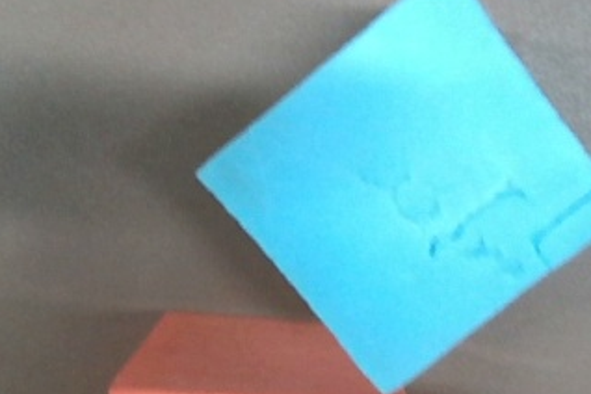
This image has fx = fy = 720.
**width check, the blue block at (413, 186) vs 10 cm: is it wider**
no

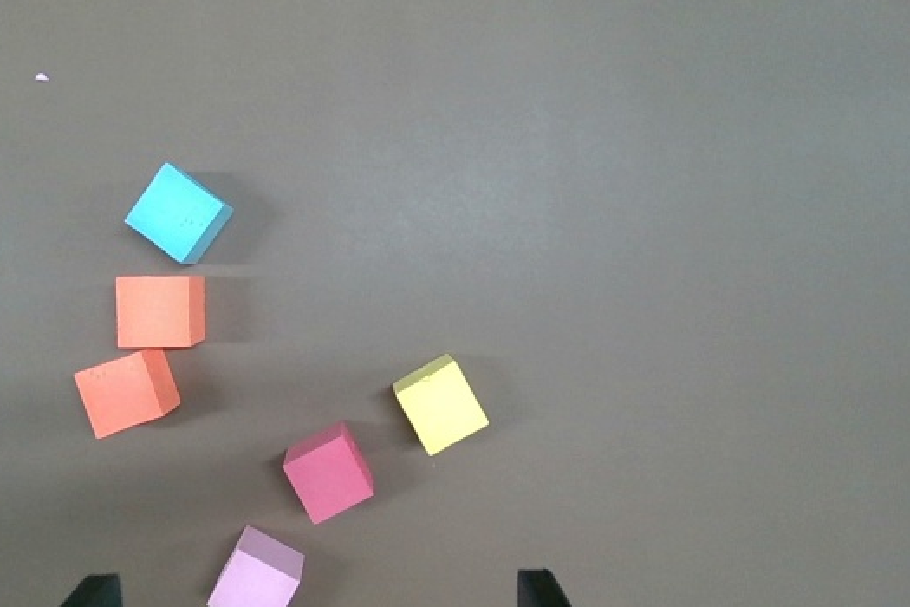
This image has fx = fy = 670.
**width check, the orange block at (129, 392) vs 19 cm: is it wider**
no

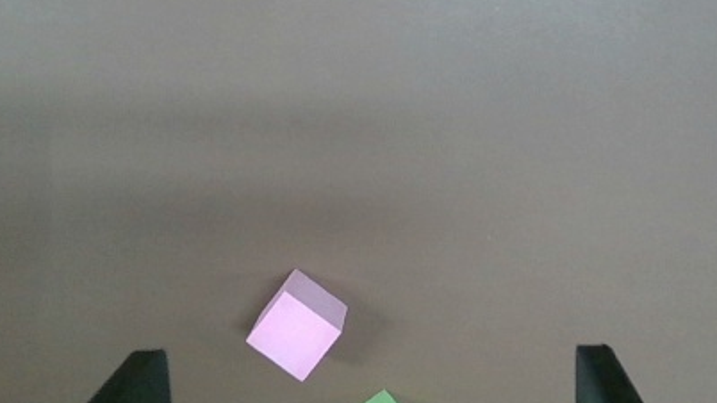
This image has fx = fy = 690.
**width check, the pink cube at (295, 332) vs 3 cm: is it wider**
yes

